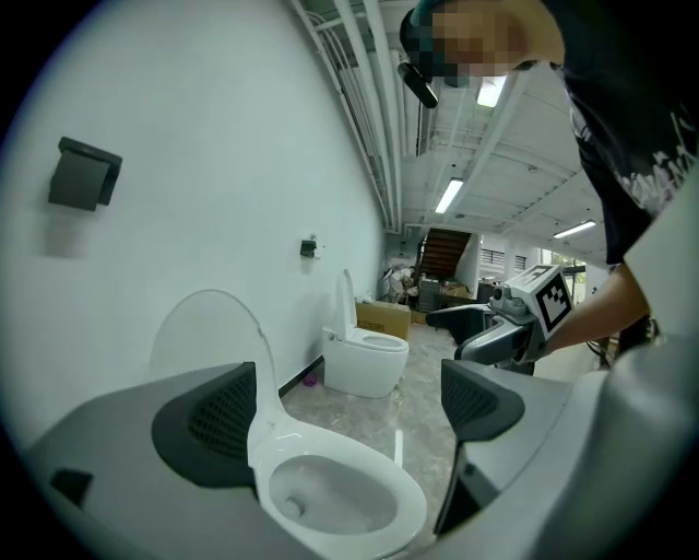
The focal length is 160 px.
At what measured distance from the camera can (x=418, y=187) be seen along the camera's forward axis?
2985 mm

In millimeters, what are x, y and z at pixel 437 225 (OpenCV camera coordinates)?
(2347, -1540, 4103)

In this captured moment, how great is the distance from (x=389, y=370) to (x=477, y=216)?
13.644ft

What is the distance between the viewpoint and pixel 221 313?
1.116ft

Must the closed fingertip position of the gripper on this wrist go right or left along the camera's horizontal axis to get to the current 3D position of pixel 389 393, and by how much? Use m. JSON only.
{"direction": "right", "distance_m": 0.302}

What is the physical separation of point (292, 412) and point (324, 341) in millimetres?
558

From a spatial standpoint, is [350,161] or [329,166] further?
[350,161]

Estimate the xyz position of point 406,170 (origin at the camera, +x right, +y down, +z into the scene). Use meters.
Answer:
(0.983, -2.008, 2.542)

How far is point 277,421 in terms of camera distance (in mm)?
397

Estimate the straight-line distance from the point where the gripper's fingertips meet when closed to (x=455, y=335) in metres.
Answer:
0.211

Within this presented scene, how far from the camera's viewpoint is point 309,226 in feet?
3.793

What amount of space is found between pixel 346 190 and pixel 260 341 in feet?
5.824

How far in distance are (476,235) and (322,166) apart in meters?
4.497

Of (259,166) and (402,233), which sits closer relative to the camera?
(259,166)

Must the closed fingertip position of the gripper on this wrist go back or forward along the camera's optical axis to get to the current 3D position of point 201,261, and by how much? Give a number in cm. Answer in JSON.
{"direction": "forward", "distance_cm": 36.6}

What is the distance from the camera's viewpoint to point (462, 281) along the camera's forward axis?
13.679ft

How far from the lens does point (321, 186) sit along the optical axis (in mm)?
1220

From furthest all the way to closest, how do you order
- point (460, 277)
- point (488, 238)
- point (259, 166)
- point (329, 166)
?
point (460, 277), point (488, 238), point (329, 166), point (259, 166)

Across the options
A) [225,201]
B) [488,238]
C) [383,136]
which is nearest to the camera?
[225,201]

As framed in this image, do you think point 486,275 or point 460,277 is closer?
point 486,275

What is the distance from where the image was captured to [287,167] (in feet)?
2.685

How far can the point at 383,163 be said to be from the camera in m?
2.043

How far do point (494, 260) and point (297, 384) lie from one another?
4977 mm

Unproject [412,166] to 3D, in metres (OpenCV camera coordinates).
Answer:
(1.046, -2.001, 2.425)

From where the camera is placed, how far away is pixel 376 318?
6.006ft

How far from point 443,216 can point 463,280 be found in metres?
1.875

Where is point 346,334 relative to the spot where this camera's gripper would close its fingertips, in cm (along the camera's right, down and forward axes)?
(-4.8, 34.6, 110.8)
